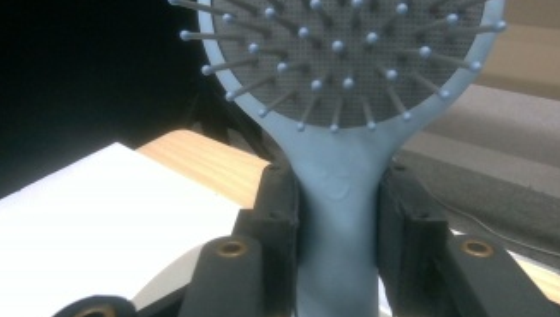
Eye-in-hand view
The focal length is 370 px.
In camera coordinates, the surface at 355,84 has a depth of 0.084 metres.
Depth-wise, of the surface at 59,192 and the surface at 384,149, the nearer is the surface at 384,149.
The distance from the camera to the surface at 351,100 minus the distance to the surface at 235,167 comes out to -0.383 metres.
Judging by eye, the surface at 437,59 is 0.080 metres from the camera.
